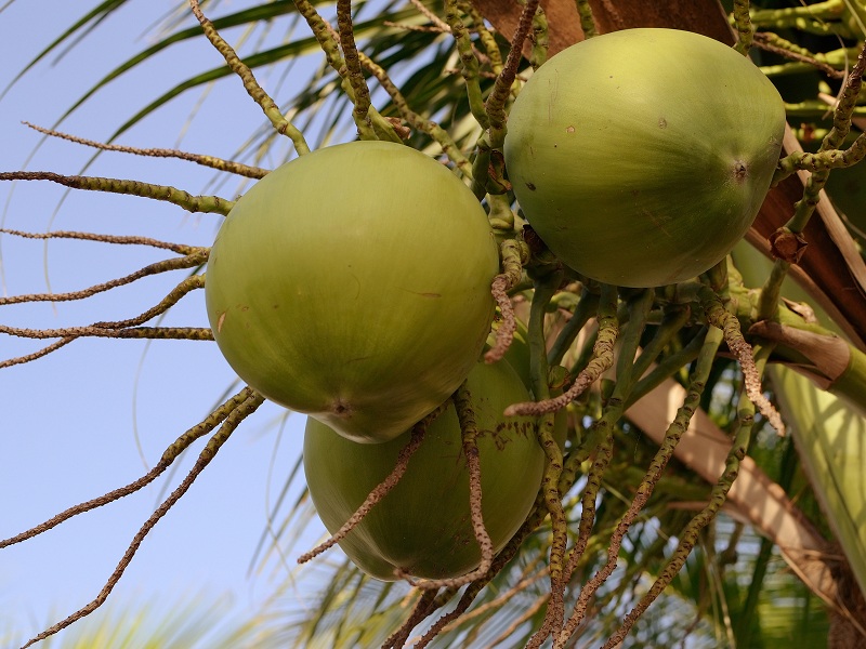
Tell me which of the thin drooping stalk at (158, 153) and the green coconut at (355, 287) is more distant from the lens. The thin drooping stalk
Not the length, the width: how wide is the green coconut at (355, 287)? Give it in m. 0.185 m
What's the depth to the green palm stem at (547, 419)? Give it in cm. 118.1 cm
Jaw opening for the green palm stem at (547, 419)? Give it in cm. 1.0 cm
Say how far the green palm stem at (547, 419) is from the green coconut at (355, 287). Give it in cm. 21.9 cm
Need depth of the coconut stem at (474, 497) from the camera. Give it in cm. 105.9 cm
